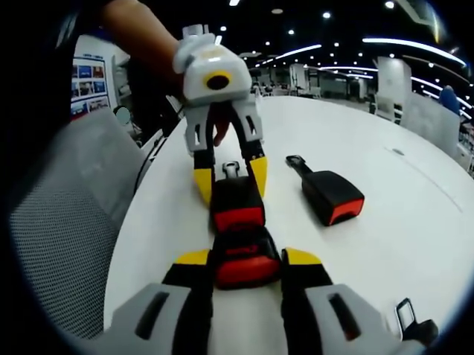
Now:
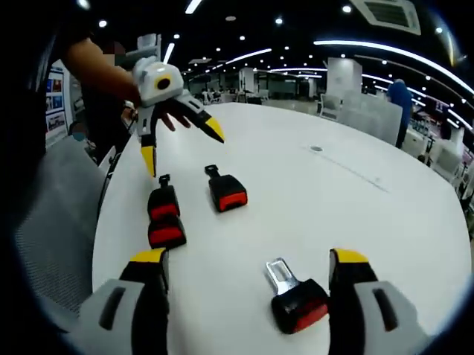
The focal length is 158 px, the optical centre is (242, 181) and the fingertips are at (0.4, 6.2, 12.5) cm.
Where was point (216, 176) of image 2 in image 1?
[307, 171]
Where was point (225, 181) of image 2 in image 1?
[333, 182]
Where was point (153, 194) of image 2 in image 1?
[217, 188]
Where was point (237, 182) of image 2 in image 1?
[349, 184]
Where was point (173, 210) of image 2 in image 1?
[256, 220]
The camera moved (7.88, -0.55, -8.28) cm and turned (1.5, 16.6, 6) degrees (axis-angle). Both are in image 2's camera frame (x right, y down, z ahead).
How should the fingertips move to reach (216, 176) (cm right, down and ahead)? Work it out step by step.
Same point in image 1: (307, 171)
Lens distortion: too large to triangulate
Depth by eye ≈ 31.2 cm
Right of the camera ≈ -5.3 cm
Down from the camera ≈ -1.1 cm
Offset = (right, down, depth) − fingertips = (-5.3, -1.1, 31.2) − (0.4, 6.2, 12.5) = (-5.7, -7.3, 18.7) cm
If I closed now, would that point be between the fingertips? no
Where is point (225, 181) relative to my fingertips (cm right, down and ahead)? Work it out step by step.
Same point in image 1: (333, 182)
Lens distortion: too large to triangulate
Depth by eye ≈ 25.6 cm
Right of the camera = (x − centre x) × depth / focal length = (225 − 242) × 25.6 / 158 = -2.8 cm
Down from the camera = (y − centre y) × depth / focal length = (181 − 181) × 25.6 / 158 = 0.0 cm
Offset = (right, down, depth) − fingertips = (-2.8, 0.0, 25.6) − (0.4, 6.2, 12.5) = (-3.2, -6.2, 13.1) cm
If I closed now, would that point be between the fingertips? no
